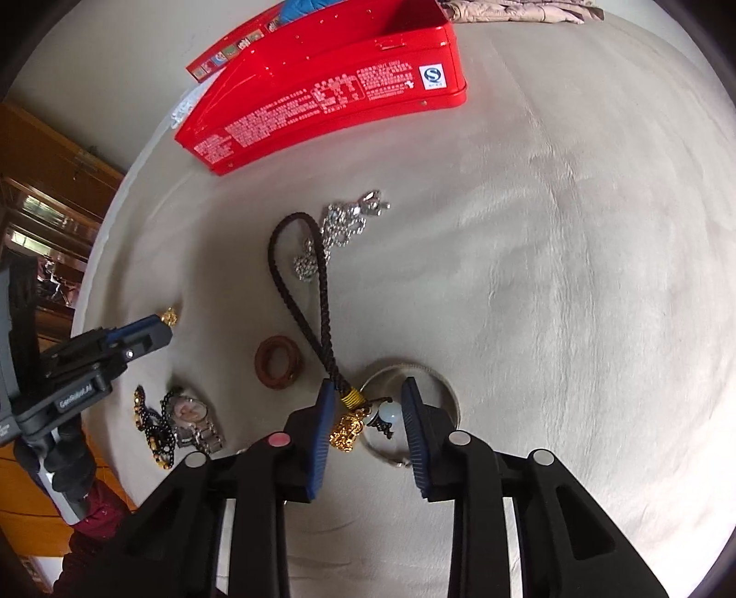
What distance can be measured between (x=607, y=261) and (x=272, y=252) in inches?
7.67

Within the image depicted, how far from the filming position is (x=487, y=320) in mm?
119

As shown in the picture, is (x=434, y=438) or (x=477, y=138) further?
(x=477, y=138)

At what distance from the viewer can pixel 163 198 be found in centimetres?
28.2

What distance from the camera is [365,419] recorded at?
124 mm

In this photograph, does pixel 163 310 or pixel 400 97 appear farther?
pixel 163 310

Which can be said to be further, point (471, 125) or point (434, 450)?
point (471, 125)

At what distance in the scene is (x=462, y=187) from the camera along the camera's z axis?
0.454ft

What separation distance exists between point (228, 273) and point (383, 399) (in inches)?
5.51

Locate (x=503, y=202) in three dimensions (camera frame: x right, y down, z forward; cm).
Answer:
(7.1, -5.9, 12.8)

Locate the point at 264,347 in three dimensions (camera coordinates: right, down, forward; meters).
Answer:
(-0.058, 0.019, 0.151)

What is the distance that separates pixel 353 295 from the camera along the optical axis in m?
0.145

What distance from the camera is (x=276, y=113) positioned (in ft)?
0.547

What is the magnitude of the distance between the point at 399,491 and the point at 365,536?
1.34 inches

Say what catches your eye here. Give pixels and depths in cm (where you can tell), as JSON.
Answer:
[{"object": "black braided cord", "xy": [299, 294]}, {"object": "pale bead", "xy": [391, 413], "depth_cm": 12.2}, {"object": "rhinestone chain", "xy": [341, 230]}, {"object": "gold charm", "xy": [347, 430], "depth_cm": 12.3}, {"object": "wristwatch", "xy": [193, 419], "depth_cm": 14.7}, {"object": "silver bangle", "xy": [442, 382]}]

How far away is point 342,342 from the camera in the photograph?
0.141 metres

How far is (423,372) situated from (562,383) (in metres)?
0.065

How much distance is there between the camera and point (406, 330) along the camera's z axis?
13.1cm
